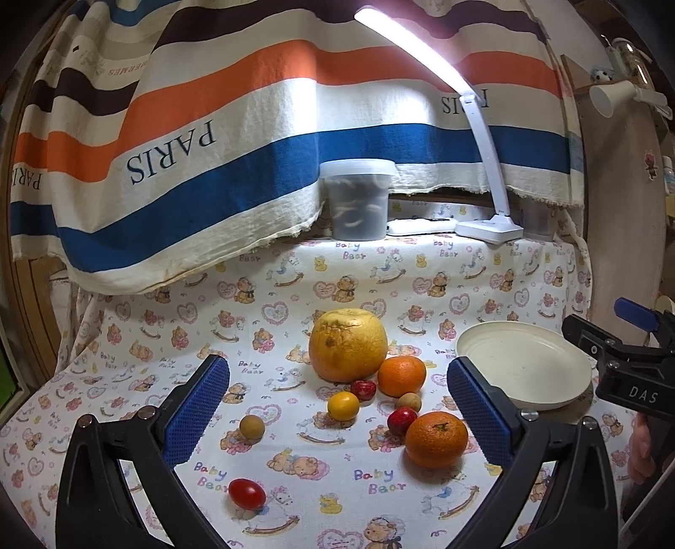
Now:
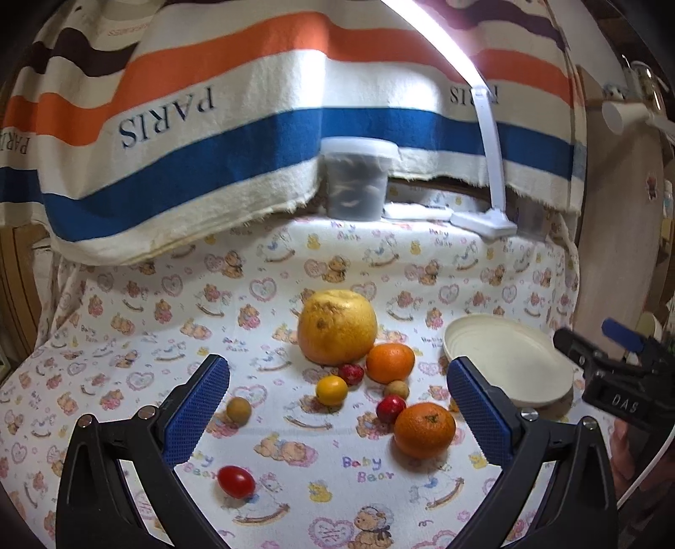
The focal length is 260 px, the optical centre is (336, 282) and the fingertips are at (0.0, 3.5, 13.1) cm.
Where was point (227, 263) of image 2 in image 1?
[238, 289]
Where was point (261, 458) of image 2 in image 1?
[273, 473]
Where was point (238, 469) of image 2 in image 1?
[249, 482]
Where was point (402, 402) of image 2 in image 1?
[413, 413]
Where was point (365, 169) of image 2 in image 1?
[365, 188]
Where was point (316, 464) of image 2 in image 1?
[327, 478]
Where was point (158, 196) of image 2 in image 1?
[168, 228]
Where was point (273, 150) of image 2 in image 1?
[272, 178]
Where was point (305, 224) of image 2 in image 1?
[311, 247]
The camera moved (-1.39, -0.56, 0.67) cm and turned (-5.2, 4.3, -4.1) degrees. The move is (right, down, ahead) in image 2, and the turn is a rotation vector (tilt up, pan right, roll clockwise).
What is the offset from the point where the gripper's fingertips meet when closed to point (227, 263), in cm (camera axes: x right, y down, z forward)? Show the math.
In image 1: (238, 289)
Lens distortion: too large to triangulate
Estimated depth ≈ 30.9 cm
Right of the camera ≈ -13.8 cm
Down from the camera ≈ -2.3 cm
From the fingertips = (right, down, depth) − fingertips = (-13.8, -2.3, 30.9) − (0.0, 3.5, 13.1) = (-13.8, -5.8, 17.8) cm
Between the fingers? no
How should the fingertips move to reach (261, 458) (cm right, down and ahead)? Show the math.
In image 1: (273, 473)
Lens distortion: too large to triangulate
Estimated depth ≈ 16.1 cm
Right of the camera ≈ -5.8 cm
Down from the camera ≈ 13.7 cm
From the fingertips = (right, down, depth) − fingertips = (-5.8, 13.7, 16.1) − (0.0, 3.5, 13.1) = (-5.8, 10.2, 3.0) cm
Between the fingers? no
